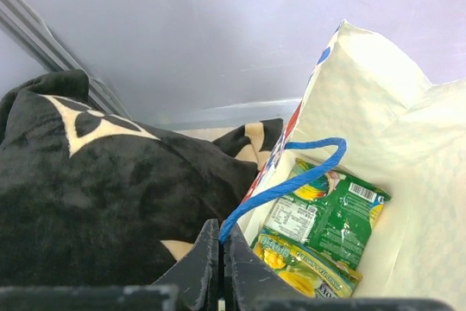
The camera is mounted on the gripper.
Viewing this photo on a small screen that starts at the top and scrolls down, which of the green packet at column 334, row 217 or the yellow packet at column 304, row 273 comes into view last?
the yellow packet

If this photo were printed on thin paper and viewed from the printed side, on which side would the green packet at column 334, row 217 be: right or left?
right

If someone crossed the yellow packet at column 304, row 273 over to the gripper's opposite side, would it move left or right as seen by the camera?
left

